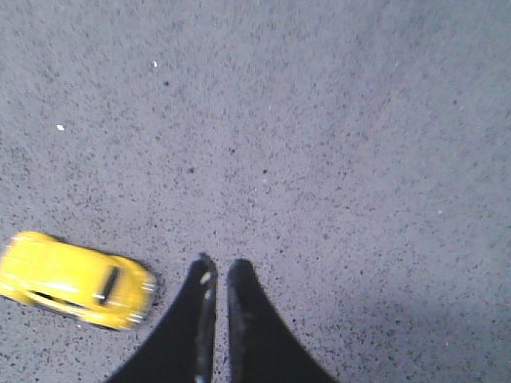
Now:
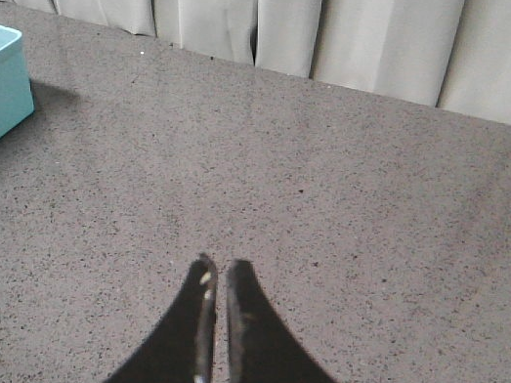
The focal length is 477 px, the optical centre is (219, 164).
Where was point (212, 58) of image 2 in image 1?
out of view
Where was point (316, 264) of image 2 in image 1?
[191, 170]
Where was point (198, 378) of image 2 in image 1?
on the gripper
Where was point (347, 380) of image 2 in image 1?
hidden
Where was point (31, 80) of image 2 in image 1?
out of view
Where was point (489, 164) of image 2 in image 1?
[367, 6]
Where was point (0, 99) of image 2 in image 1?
out of view
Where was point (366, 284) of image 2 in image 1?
[247, 180]
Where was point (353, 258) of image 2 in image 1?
[230, 153]
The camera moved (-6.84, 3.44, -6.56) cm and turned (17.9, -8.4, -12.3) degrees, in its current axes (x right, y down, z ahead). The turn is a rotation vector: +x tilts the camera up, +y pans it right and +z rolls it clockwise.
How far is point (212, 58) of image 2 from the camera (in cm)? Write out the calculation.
In image 1: out of view, so can't triangulate
Depth by eye: about 68.9 cm
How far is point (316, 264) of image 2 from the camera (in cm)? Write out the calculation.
In image 1: (191, 170)
Lens distortion: small
With the camera's turn undone = (191, 170) rotated by (-17.9, 8.4, 12.3) degrees = (244, 325)
Disparity in x = 244 - 316 = -72 px
Pixels from centre = 244 - 219 = 25 px
Depth = (focal length * move right - pixels from centre * move ahead) / disparity = (477 * (-6.84) - 25 * (-6.56)) / (-72) = (-3262.68 - (-164)) / (-72) = -3098.68 / (-72) = 43.0 cm
